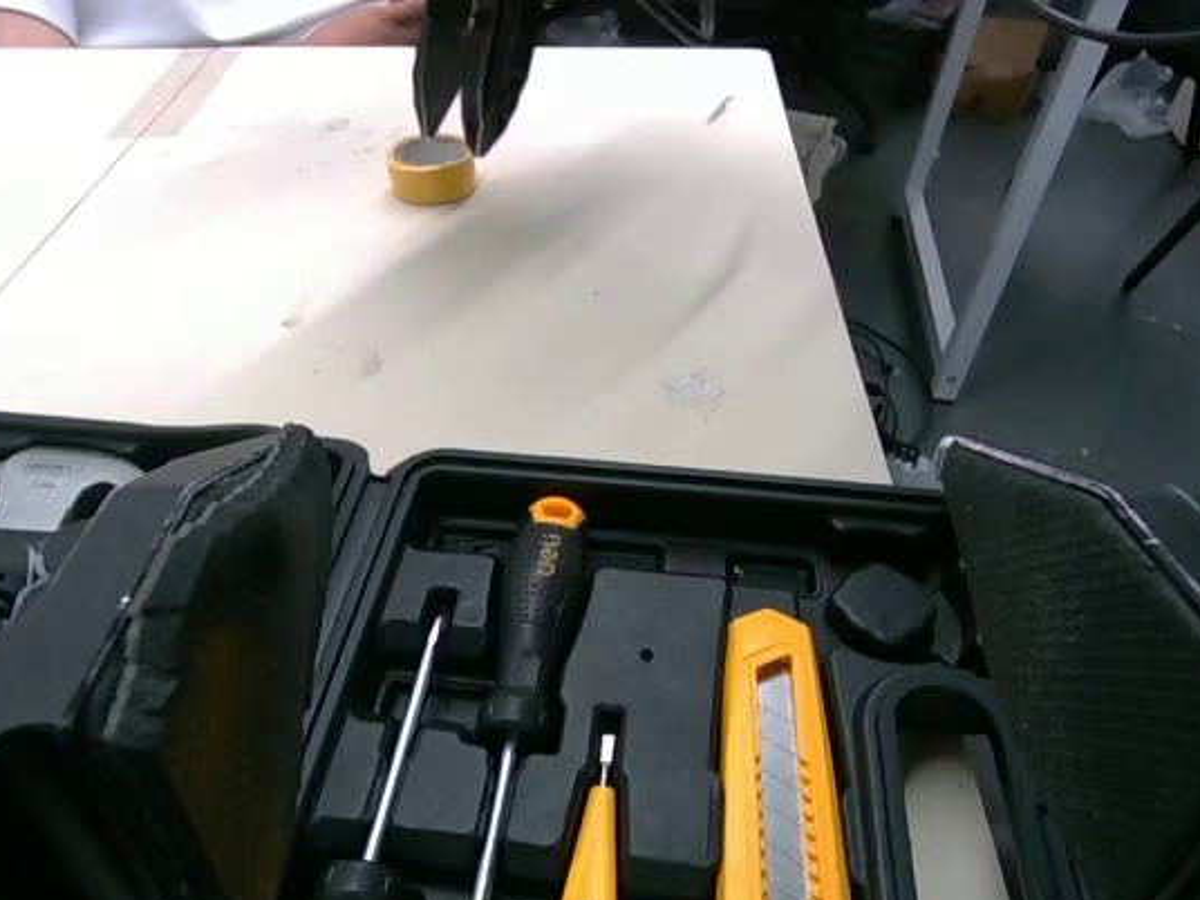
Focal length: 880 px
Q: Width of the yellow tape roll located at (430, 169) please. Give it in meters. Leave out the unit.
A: 0.045
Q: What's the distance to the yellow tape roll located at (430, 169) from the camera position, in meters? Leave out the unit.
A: 0.462
